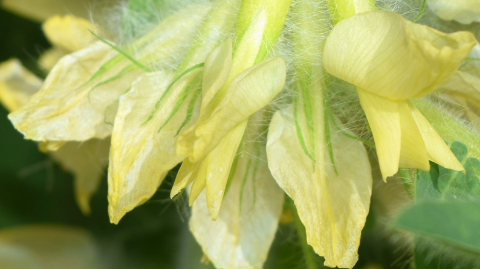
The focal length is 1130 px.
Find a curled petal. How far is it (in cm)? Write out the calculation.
Location: (323, 186)
Edges: (287, 110), (356, 259)
Apparent span = √((356 - 287)² + (259 - 110)²) = 164 px
Actual span ≈ 1.4 cm
Distance = focal length · actual span / apparent span = 1130 · 1.4 / 164 = 9.6 cm
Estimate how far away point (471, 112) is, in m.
0.105
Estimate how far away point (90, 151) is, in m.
0.121
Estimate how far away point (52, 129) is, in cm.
10.4
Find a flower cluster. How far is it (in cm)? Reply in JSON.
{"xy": [291, 80], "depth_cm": 10.1}
